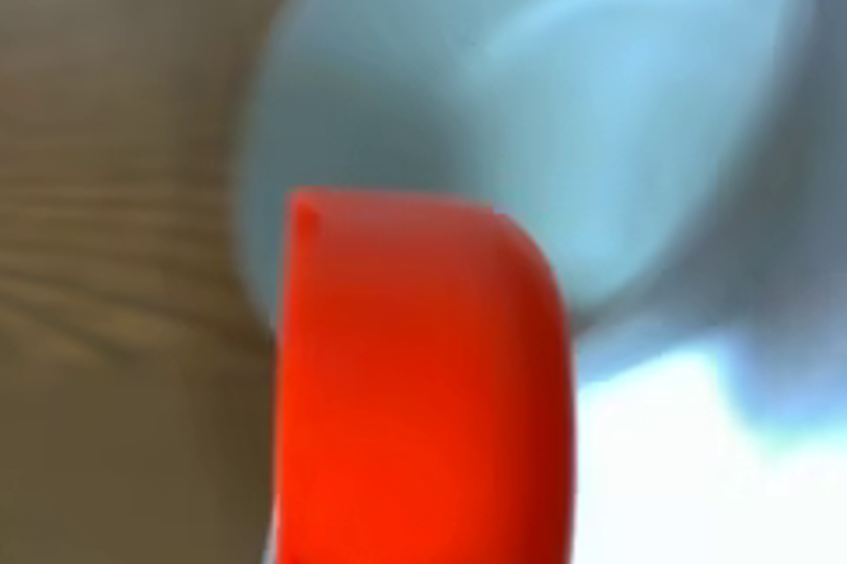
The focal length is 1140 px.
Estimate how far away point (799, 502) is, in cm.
21.4
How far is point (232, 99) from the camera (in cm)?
39.8
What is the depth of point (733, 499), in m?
0.221
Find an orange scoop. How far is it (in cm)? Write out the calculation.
Position in the image: (428, 352)
Edge pixels: (278, 505), (572, 513)
Apparent size = √((572 - 278)² + (513 - 505)²) = 294 px
Actual size ≈ 2.7 cm
Depth = focal length · actual size / apparent size = 1140 · 2.7 / 294 = 10.5 cm
